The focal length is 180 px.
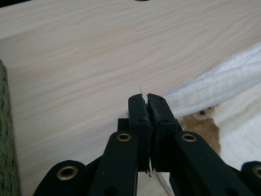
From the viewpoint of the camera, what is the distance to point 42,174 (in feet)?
0.508

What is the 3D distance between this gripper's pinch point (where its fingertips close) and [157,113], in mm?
27

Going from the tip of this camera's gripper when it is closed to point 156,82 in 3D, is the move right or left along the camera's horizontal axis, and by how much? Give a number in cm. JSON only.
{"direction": "right", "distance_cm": 2.1}

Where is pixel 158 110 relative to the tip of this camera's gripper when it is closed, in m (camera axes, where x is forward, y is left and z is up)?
(-0.024, -0.005, 0.001)

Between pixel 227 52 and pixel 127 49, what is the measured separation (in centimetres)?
13.4

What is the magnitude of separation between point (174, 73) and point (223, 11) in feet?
0.547

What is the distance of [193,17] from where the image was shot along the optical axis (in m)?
0.282

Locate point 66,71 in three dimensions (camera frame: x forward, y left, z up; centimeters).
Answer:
(22.2, 8.1, 3.3)

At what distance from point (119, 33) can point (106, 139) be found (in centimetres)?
16.4

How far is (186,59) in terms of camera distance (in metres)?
0.230

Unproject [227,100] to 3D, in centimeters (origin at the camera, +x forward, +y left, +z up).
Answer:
(19.3, -10.7, -0.2)

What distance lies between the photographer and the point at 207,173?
0.053m

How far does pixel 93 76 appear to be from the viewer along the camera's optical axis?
0.217 meters

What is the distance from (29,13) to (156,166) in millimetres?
336

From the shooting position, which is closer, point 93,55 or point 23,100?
point 23,100

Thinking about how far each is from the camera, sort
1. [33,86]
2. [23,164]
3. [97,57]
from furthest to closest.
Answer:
[97,57] > [33,86] > [23,164]

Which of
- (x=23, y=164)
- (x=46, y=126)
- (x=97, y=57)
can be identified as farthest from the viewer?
(x=97, y=57)

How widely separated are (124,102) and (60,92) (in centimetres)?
7.5

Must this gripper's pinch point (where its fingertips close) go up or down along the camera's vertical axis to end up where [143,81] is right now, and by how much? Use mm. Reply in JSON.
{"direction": "up", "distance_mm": 27}

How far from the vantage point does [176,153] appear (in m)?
0.070

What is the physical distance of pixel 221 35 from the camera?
0.838 feet

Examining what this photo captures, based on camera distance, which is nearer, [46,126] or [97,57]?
[46,126]

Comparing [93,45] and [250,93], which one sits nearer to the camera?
[250,93]

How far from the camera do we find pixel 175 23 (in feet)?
0.898

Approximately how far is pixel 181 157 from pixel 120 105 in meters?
0.131

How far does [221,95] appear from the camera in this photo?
19.5 centimetres

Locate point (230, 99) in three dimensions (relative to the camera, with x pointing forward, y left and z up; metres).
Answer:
(0.194, -0.110, -0.001)
